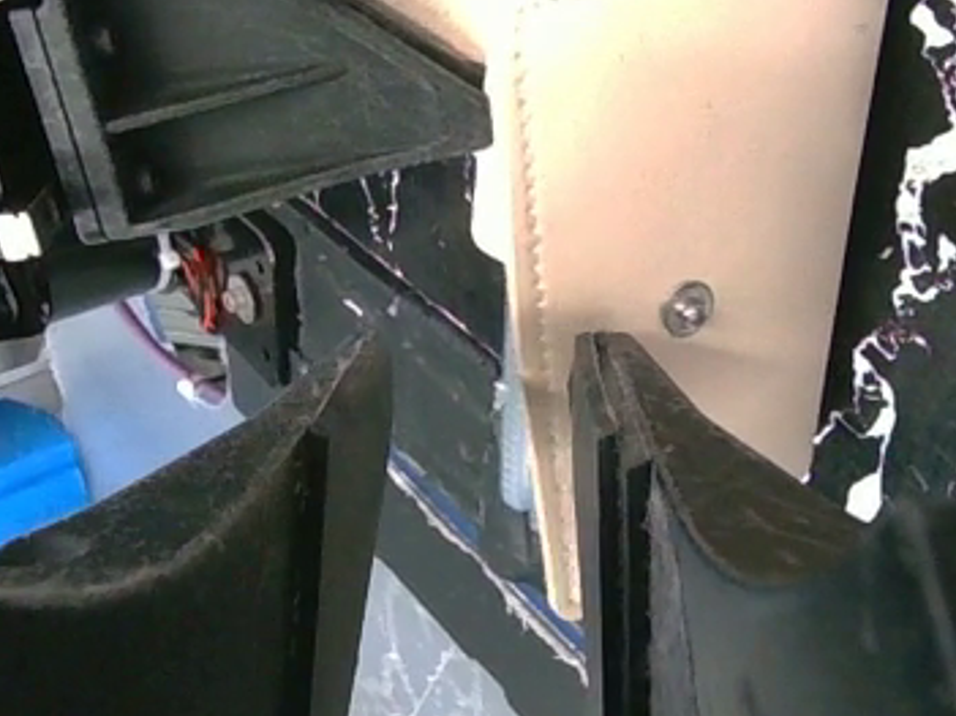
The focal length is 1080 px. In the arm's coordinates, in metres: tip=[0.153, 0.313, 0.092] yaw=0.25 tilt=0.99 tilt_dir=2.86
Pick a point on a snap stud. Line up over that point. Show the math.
Snap stud: pixel (687, 308)
Going straight down, the gripper lands at: (511, 336)
Gap right in the picture: about 0.008 m
Gap up in the picture: about -0.001 m
Picture right, in the arm's axes = (cos(yaw), sin(yaw)) = (cos(0.25), sin(0.25)) = (0.969, 0.247)
Picture up, in the arm's axes = (-sin(yaw), cos(yaw)) = (-0.247, 0.969)
Move = gap right * picture right + gap up * picture up = 0.008 * (0.969, 0.247) + (-0.001) * (-0.247, 0.969) = (0.008, 0.001) m
Target = tip + move = (0.153, 0.313) + (0.008, 0.001) = (0.161, 0.314) m
Distance to move = sqrt(0.008^2 + 0.001^2) = 0.008 m
Lined up before moving (within 0.02 m)? 0.008 < 0.02, so yes
